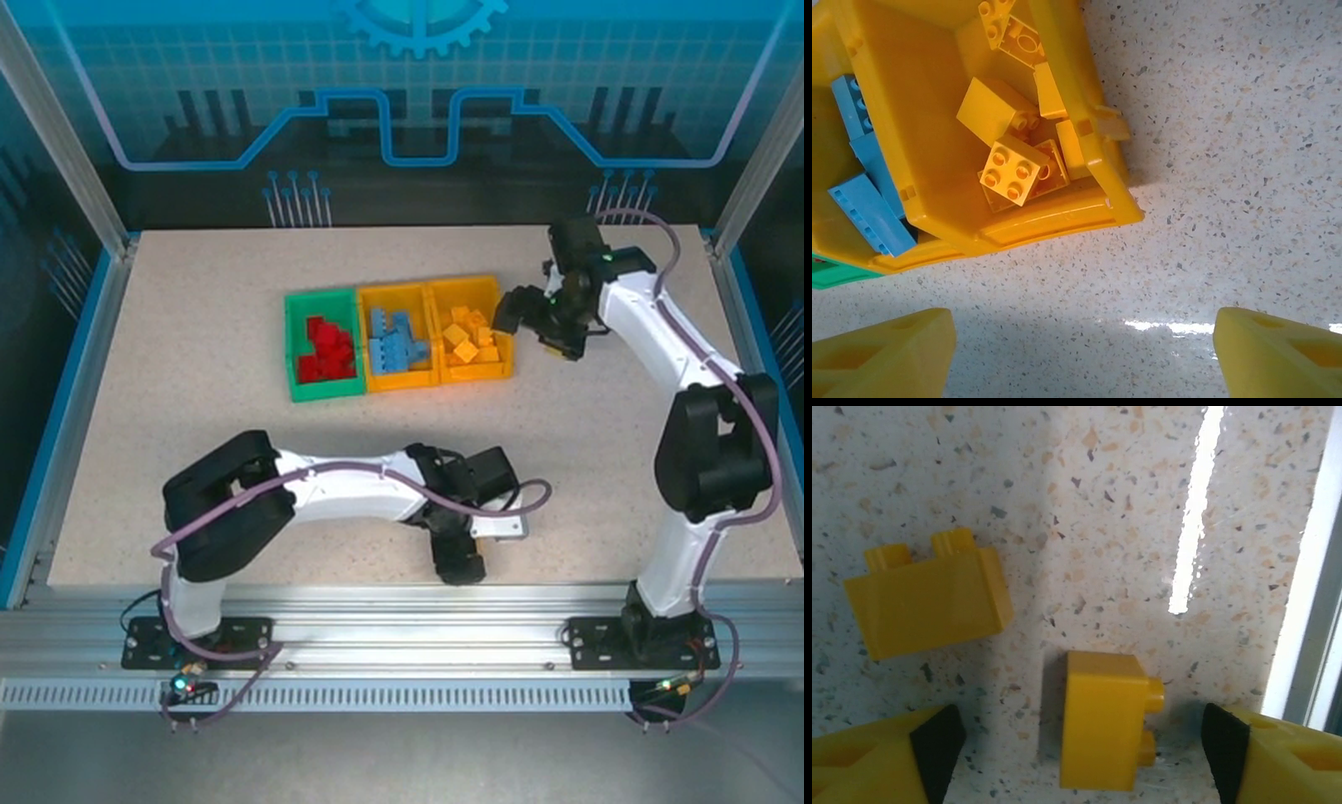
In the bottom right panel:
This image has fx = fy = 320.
distance, fingertips to the smaller brick at x=1102, y=731 ... 17 millimetres
